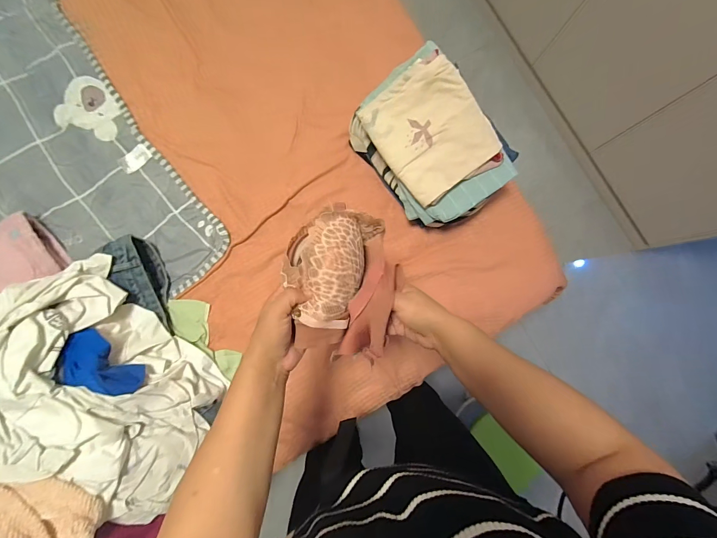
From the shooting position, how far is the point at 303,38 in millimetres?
821

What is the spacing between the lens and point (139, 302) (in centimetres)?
68.6

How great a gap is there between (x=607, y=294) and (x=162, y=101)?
1733mm

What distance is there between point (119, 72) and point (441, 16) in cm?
174.1

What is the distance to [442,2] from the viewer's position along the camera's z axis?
1.800 meters

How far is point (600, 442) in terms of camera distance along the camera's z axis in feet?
0.993

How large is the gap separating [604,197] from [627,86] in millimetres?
420

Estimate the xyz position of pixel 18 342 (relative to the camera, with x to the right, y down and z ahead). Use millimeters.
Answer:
(-533, 116, 523)

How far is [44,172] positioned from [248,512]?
2.887 feet

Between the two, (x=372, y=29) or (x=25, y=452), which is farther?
(x=372, y=29)

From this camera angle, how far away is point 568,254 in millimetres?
1647

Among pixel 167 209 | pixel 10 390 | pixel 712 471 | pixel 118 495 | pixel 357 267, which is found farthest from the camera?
pixel 712 471

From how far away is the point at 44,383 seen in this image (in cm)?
51.7

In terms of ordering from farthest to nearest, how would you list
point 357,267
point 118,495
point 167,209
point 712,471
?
point 712,471, point 167,209, point 118,495, point 357,267

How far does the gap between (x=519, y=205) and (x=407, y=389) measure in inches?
20.21

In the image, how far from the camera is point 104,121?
2.546 ft

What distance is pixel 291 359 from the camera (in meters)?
0.404

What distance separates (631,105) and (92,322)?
1.723 metres

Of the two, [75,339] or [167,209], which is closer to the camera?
[75,339]

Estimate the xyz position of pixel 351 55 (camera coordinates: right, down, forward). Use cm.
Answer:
(-1.7, -51.3, 79.8)

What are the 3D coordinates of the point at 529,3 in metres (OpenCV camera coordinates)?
(0.734, -1.140, 1.421)

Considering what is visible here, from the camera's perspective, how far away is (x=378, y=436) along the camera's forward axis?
1.044 meters

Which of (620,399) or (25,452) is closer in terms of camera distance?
(25,452)
